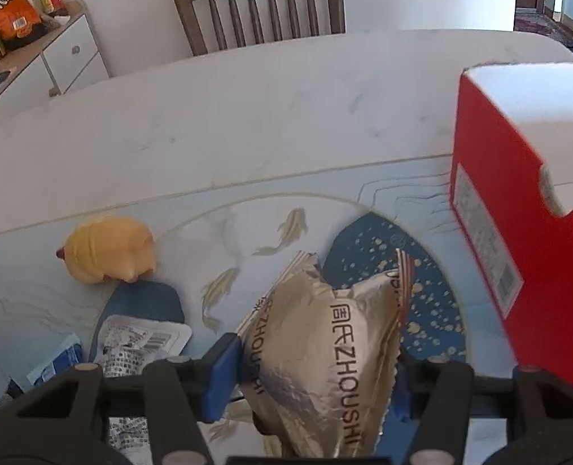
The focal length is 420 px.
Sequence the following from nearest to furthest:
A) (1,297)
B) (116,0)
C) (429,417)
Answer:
(429,417) → (1,297) → (116,0)

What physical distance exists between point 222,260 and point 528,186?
0.674ft

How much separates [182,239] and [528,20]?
2.945m

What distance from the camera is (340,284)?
0.874 ft

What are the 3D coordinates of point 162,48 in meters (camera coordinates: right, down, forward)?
(-0.374, -0.551, 1.142)

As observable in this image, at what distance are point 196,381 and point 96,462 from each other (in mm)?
50

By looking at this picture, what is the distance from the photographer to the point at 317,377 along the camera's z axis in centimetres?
11.3

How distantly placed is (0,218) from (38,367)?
0.236m

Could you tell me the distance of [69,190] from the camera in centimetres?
40.1

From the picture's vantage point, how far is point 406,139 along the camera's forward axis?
0.356 metres

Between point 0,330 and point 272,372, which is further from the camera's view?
point 0,330

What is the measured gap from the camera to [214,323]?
0.263 meters

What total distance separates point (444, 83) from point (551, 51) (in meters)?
0.203

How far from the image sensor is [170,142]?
0.419 m

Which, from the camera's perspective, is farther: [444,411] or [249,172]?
[249,172]

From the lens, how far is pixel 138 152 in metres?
0.419

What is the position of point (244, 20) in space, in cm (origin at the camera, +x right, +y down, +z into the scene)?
(-12.5, -59.6, 107.9)

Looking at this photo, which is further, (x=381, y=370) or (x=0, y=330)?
(x=0, y=330)

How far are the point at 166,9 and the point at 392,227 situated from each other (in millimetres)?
1079

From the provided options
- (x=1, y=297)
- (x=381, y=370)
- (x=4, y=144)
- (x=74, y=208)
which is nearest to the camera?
(x=381, y=370)

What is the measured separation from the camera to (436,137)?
0.354 meters

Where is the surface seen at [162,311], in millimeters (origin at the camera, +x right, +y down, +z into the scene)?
(-85, 54, 276)

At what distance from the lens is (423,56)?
0.461 m
